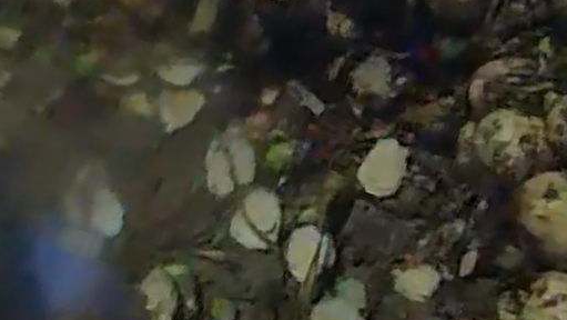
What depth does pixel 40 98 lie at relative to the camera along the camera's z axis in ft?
1.858

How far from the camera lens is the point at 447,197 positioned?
489 millimetres

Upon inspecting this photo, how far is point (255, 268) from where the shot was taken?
511 millimetres

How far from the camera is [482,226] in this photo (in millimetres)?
469

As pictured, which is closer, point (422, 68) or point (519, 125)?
point (519, 125)

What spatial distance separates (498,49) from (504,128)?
0.063 m

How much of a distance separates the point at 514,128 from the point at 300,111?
0.594 ft

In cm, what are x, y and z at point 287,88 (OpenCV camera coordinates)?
(0.4, -4.8, 53.8)

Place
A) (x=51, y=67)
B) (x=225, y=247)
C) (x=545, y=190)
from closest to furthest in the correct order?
(x=545, y=190), (x=225, y=247), (x=51, y=67)

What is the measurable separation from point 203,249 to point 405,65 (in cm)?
17.1

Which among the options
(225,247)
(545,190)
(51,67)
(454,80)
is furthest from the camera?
(51,67)

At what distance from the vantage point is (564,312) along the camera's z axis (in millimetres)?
353

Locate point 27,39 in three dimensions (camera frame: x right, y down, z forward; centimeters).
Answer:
(-17.2, -8.3, 57.4)

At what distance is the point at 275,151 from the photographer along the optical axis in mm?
522

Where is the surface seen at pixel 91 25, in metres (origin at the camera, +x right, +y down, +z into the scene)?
(-0.129, -0.093, 0.568)

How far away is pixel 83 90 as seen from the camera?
0.564 m

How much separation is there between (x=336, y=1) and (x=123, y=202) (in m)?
0.192

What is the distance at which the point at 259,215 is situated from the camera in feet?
1.679

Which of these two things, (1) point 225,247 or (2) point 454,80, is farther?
(1) point 225,247

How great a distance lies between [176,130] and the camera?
55.3 centimetres

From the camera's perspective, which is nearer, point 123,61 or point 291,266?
point 291,266

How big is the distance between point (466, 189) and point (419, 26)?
104 millimetres

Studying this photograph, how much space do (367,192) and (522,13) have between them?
6.28 inches
